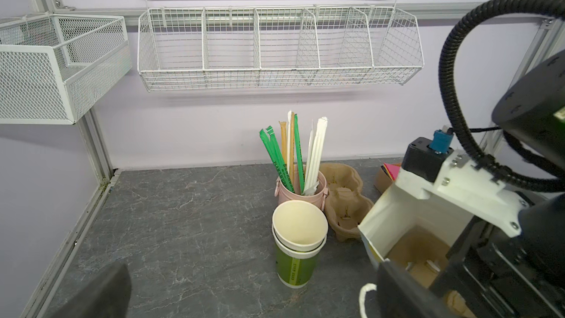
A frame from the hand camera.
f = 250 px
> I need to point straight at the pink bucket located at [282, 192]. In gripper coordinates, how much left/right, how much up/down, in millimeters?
right: 74 / down: 235
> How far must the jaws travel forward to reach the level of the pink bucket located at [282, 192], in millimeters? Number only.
343
